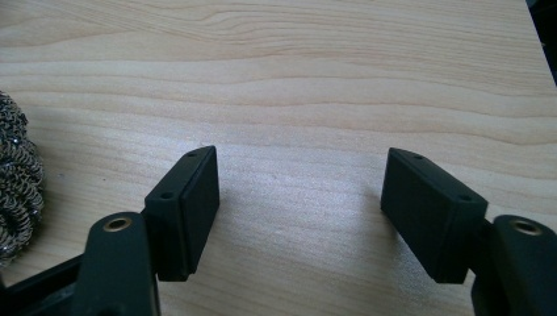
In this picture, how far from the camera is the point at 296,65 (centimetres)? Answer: 14.4 cm
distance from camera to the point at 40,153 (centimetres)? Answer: 11.8 cm
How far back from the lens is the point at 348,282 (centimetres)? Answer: 9.8 cm
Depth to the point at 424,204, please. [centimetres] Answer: 7.3 cm
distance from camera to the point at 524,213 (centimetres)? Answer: 10.9 cm
